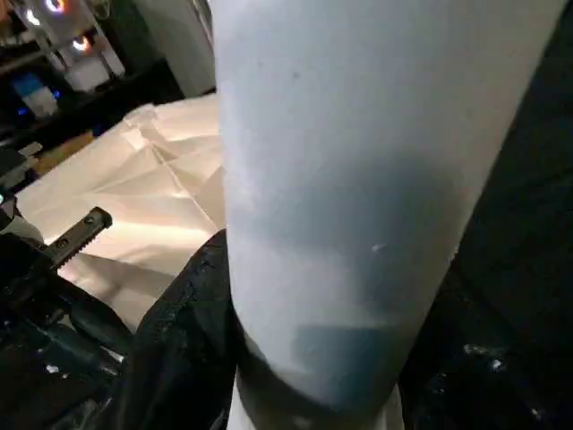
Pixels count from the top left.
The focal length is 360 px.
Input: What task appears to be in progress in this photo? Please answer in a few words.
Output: Possibly handling a large pale object.
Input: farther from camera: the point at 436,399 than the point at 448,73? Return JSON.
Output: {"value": true}
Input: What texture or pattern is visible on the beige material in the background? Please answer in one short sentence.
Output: The beige material is marked by creases and folds.
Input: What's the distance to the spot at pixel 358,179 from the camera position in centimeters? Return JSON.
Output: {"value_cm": 4.5}
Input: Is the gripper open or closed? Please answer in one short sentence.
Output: It cannot be determined with certainty from this view whether the gripper is open or closed.
